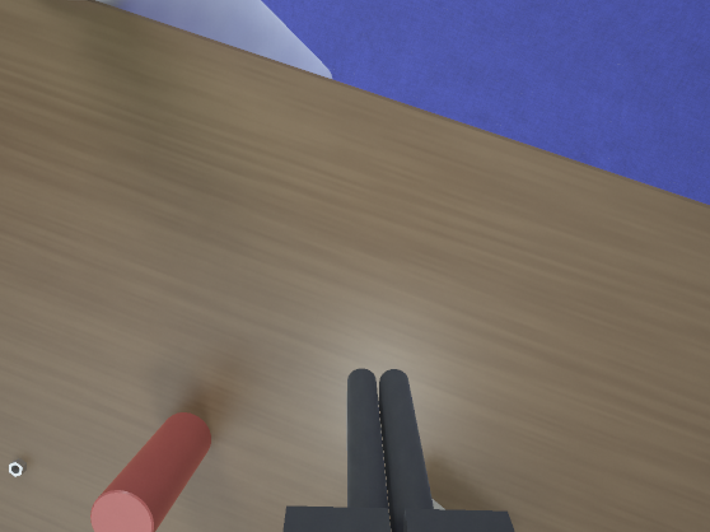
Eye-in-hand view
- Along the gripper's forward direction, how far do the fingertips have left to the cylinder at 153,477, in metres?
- roughly 0.107 m
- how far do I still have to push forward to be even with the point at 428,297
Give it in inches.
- roughly 6.7 in
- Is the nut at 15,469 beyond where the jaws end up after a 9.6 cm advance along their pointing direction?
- yes
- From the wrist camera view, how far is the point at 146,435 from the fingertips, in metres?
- roughly 0.270 m
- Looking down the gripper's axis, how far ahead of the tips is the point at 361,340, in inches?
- roughly 6.7 in
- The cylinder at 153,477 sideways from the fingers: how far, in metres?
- 0.110 m left
